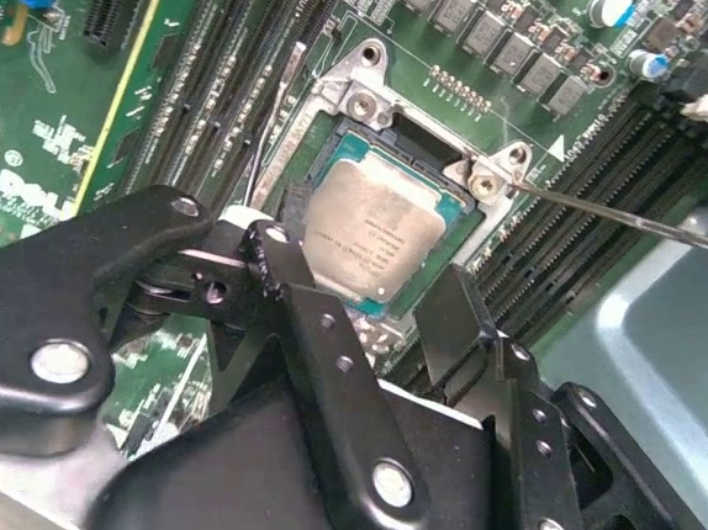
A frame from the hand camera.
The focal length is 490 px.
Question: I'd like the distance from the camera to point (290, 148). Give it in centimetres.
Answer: about 15.7 centimetres

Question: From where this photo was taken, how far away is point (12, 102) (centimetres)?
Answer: about 15.0 centimetres

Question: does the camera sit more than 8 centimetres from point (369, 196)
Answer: yep

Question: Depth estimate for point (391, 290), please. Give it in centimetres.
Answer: about 17.5 centimetres

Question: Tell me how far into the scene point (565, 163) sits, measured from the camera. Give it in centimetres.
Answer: about 16.2 centimetres

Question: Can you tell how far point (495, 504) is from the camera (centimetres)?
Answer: about 7.3 centimetres

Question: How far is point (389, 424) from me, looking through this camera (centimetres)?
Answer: about 7.0 centimetres

